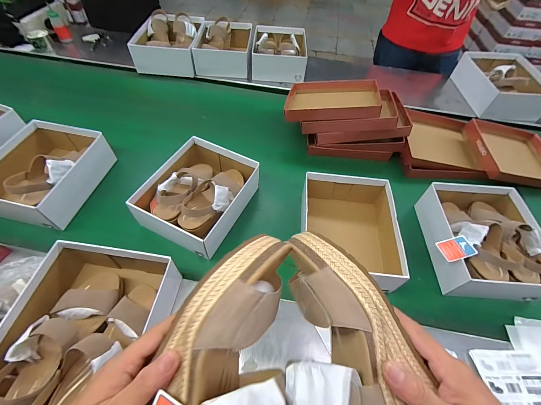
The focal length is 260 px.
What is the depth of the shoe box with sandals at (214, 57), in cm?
112.6
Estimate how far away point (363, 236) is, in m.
0.60
